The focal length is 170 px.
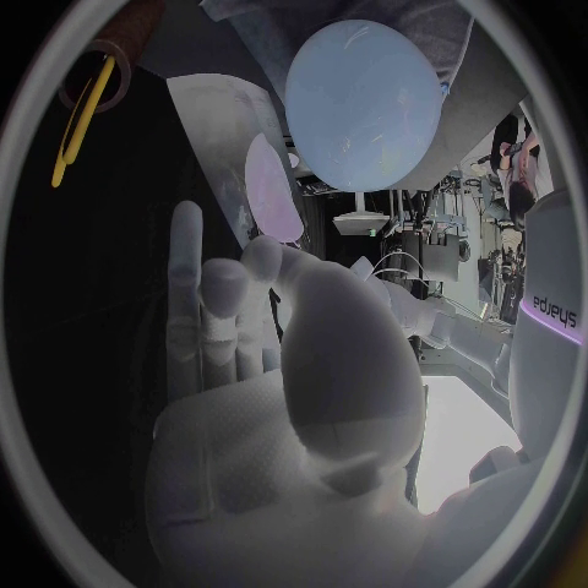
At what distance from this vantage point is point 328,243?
8.646 ft

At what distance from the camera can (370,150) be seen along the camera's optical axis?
0.400 ft

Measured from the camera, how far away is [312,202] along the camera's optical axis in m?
2.02

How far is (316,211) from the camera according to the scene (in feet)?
7.20

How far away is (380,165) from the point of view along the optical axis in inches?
5.24

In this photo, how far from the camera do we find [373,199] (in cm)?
215.8

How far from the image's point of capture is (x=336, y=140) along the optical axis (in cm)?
12.7

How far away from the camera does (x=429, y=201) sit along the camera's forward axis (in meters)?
0.54

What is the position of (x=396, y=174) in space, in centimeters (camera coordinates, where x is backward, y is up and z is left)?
(-14.1, 10.5, -11.8)

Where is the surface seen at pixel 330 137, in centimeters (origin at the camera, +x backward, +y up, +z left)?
(-12.9, 12.0, -3.9)

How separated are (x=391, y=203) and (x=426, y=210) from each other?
100.1cm

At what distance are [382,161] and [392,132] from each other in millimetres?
27

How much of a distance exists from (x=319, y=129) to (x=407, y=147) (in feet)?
0.29

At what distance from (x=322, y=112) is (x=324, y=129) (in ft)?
0.05

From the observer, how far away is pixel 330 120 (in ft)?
0.38

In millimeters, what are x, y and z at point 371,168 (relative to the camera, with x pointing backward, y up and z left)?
(-138, 103, -84)
